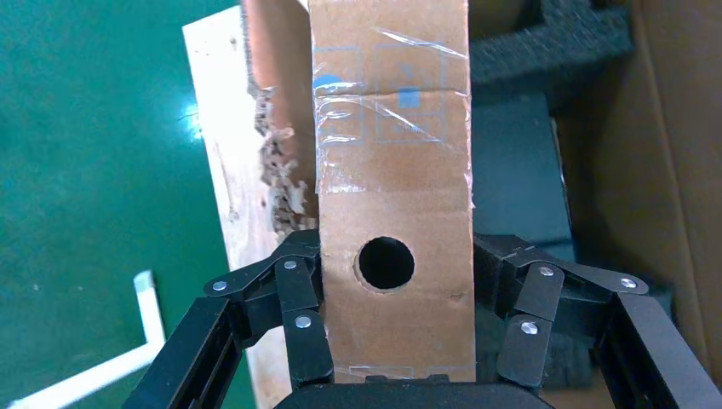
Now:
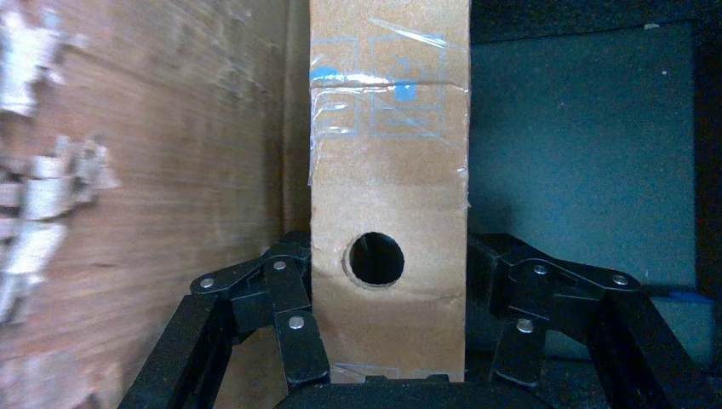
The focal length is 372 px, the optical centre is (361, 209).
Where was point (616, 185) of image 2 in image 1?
[517, 208]
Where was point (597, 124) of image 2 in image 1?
[501, 181]
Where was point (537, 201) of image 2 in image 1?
[482, 222]
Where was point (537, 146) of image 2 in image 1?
[476, 196]
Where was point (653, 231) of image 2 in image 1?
[539, 227]
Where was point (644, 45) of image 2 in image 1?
[514, 141]
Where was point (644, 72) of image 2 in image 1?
[517, 153]
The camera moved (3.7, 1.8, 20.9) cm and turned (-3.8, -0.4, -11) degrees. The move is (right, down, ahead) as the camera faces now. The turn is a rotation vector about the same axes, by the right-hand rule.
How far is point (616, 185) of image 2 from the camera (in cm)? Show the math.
In image 1: (517, 208)
Lens distortion: small
Without the rotation = (517, 208) rotated by (3.8, 0.4, 11) degrees = (520, 214)
Parallax in x = 520 - 616 = -96 px
Pixels from centre = 520 - 361 = 159 px
Depth = (focal length × move right - pixels from centre × move ahead) / parallax = (372 × 3.7 - 159 × 20.9) / (-96) = (1376.4 - 3323.1) / (-96) = -1946.7 / (-96) = 20.3 cm
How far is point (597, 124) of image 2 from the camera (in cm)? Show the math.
In image 1: (501, 181)
Lens distortion: small
Without the rotation = (501, 181) rotated by (3.8, 0.4, 11) degrees = (510, 184)
Parallax in x = 510 - 597 = -87 px
Pixels from centre = 510 - 361 = 149 px
Depth = (focal length × move right - pixels from centre × move ahead) / parallax = (372 × 3.7 - 149 × 20.9) / (-87) = (1376.4 - 3114.1) / (-87) = -1737.7 / (-87) = 20.0 cm
